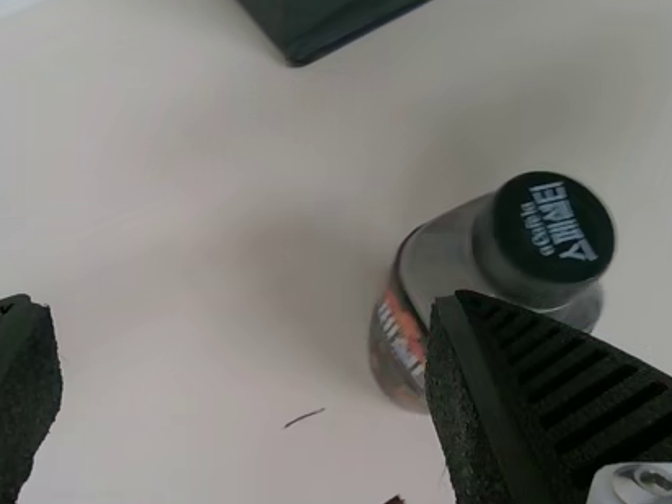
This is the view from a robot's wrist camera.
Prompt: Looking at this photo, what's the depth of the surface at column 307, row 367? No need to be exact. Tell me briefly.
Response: 334 millimeters, roughly.

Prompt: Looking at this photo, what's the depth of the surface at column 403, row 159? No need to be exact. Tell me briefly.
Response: 387 millimeters, roughly.

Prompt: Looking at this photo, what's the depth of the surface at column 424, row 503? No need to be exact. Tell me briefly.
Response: 315 millimeters, roughly.

